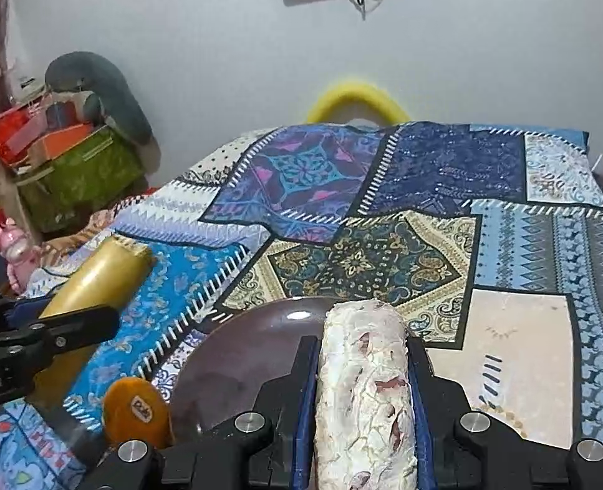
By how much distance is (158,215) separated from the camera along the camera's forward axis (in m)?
0.547

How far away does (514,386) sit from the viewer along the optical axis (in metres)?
0.228

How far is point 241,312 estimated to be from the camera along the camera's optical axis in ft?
1.221

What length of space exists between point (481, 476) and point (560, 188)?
44.2 cm

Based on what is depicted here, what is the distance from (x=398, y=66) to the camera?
1151 millimetres

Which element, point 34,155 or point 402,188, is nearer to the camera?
point 402,188

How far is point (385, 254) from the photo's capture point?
0.392 metres

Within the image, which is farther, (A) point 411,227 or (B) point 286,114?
(B) point 286,114

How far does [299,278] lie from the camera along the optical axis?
40.5 cm

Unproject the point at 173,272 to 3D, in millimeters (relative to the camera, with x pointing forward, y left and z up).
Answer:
(445, 154, -32)

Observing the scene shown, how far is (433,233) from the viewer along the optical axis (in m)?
0.397

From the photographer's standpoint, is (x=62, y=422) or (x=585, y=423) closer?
(x=585, y=423)

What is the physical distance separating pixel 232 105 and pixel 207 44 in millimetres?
265

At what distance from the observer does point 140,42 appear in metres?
1.335

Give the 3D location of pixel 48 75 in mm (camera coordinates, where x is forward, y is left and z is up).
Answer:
(1380, 1199, 775)

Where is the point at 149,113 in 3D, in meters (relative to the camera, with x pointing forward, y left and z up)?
(1.522, 0.672, 0.566)

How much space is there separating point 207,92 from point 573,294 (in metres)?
1.427

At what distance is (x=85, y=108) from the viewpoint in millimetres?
1340

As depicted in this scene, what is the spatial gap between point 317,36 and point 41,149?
1106 millimetres

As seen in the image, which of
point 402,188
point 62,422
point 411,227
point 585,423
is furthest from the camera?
point 402,188

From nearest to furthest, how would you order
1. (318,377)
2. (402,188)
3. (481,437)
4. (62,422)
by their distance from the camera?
(481,437) < (318,377) < (62,422) < (402,188)

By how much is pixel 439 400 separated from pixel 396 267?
30.2cm

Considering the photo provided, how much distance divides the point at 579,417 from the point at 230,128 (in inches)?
58.33
